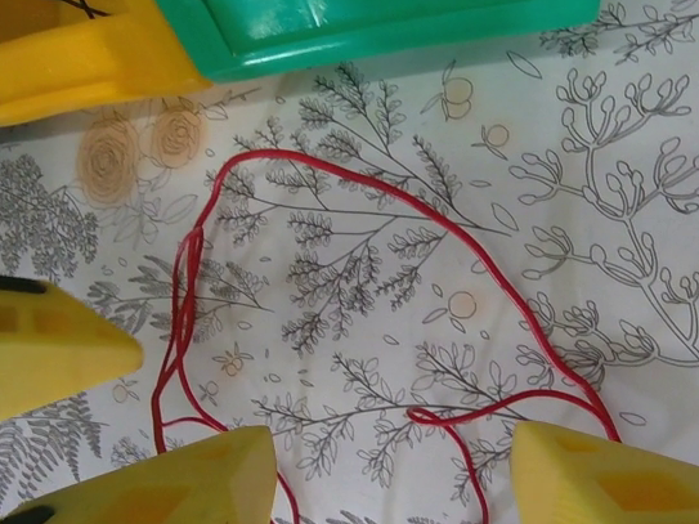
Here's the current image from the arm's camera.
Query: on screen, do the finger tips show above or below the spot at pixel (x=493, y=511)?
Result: Above
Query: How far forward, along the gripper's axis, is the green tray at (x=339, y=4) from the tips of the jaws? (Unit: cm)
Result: 8.2
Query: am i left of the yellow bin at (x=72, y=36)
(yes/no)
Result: No
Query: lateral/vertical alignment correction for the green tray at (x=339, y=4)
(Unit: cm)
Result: 1.4 left, 7.6 up
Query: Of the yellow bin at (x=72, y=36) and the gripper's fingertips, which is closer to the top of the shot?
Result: The yellow bin at (x=72, y=36)
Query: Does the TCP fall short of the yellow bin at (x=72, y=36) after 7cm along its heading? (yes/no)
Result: Yes
